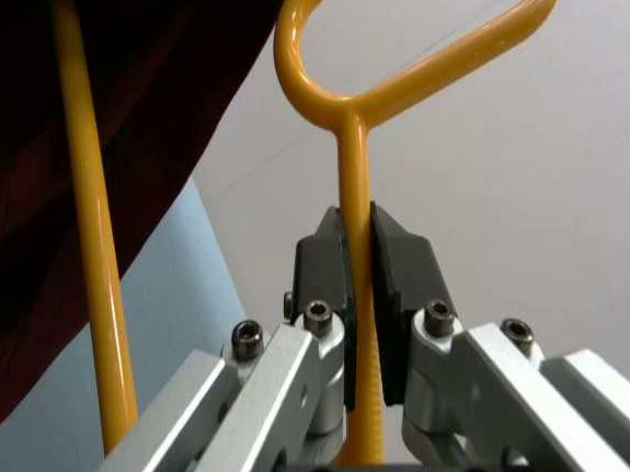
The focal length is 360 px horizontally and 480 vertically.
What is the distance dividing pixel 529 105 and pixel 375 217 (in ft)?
2.469

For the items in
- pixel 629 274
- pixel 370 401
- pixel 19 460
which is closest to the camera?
pixel 370 401

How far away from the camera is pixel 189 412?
65 millimetres

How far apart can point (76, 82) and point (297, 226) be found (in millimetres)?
544

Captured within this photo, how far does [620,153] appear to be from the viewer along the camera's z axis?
0.690 metres

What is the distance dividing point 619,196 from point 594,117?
0.421ft

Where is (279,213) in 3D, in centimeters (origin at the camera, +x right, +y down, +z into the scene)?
(-6.8, -3.4, 69.4)

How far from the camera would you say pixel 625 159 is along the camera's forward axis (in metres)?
0.687

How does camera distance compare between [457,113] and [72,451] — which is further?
[457,113]

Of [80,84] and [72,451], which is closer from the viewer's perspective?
[80,84]

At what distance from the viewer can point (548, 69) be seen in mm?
727

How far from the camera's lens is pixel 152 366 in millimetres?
505

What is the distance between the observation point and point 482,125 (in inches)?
28.06

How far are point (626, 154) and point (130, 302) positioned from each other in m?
0.921

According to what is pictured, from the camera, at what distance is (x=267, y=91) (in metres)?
0.743

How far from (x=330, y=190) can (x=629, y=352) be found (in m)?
0.587

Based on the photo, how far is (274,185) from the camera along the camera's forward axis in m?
0.704

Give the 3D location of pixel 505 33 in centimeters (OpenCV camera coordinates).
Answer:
(7.0, -5.6, 12.8)

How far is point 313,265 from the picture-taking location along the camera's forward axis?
0.329 ft

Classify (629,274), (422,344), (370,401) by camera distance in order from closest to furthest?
(422,344) → (370,401) → (629,274)

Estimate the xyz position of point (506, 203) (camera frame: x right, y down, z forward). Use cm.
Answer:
(37.2, -4.8, 68.3)

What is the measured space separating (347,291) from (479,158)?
69.8 centimetres

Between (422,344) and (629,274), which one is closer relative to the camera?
(422,344)
